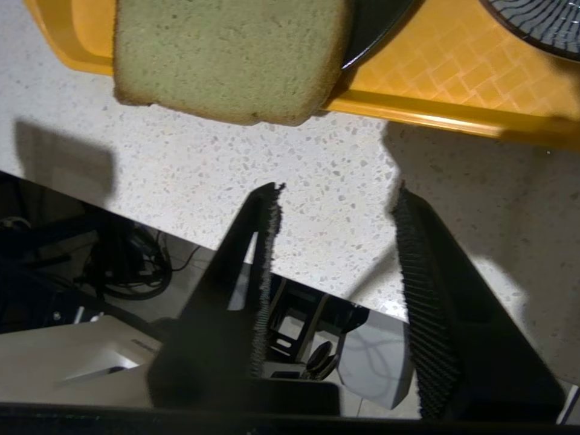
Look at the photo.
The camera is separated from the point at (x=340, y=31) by 17.1 cm.
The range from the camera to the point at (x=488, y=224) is 19.4 cm.
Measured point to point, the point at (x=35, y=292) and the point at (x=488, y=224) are 58.9 cm apart.
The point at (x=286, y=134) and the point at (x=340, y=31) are 7.1 cm apart.
